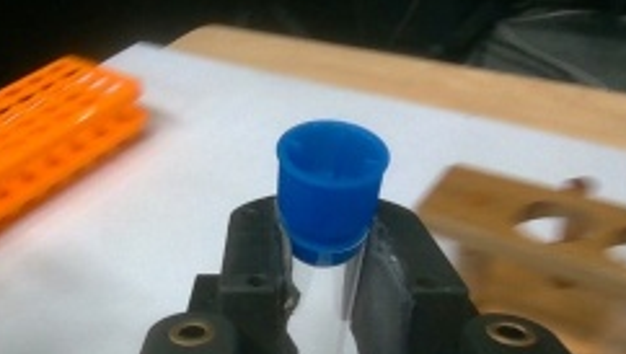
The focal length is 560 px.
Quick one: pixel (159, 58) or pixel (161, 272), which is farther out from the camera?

pixel (159, 58)

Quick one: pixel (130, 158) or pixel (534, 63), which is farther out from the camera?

pixel (534, 63)

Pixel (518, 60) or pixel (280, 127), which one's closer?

pixel (280, 127)

